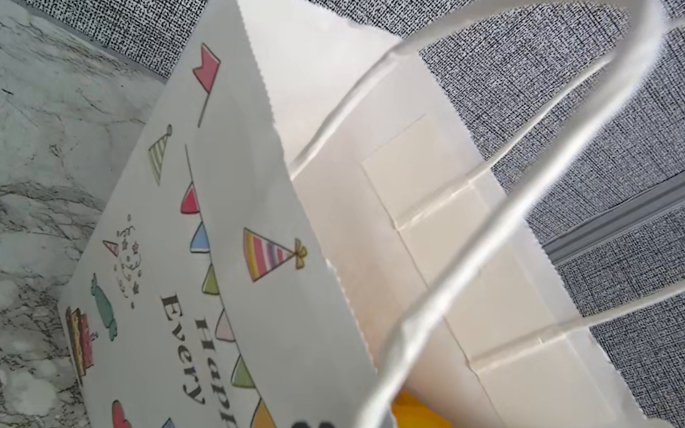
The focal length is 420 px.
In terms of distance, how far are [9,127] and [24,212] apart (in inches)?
2.98

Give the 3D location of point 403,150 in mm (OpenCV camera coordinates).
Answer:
(29, -30, 211)

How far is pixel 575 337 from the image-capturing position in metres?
0.186

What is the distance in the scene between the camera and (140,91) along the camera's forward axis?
1.425 feet

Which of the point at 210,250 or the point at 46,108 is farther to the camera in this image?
the point at 46,108

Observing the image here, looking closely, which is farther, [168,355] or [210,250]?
[168,355]

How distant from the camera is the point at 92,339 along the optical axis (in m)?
0.233

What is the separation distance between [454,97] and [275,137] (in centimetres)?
53.5

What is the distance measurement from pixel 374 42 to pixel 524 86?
48.0cm

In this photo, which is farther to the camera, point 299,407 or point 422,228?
point 422,228

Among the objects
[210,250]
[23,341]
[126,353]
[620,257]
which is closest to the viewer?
[210,250]

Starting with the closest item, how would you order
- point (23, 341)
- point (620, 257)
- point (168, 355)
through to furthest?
1. point (168, 355)
2. point (23, 341)
3. point (620, 257)

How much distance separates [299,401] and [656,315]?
2.833 feet

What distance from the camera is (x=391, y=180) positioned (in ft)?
0.702

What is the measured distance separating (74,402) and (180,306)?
190 millimetres

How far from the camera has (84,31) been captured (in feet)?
1.432

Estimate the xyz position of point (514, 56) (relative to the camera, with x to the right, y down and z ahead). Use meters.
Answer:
(0.222, -0.193, 0.565)

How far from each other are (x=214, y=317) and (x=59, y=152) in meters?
0.299

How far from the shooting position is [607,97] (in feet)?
0.249

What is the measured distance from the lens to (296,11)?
0.161m

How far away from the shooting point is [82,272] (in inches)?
9.15

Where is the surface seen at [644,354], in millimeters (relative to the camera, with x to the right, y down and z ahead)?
(508, 222, 761)

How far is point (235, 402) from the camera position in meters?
0.122
